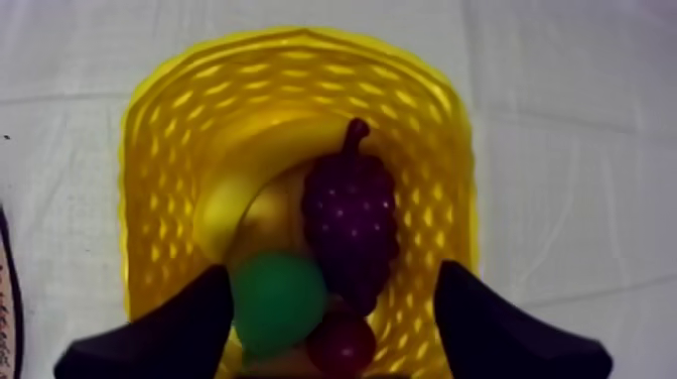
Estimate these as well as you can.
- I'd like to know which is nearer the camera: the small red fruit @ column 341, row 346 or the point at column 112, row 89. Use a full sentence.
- Checking the small red fruit @ column 341, row 346 against the point at column 112, row 89, the one with less depth is the small red fruit @ column 341, row 346.
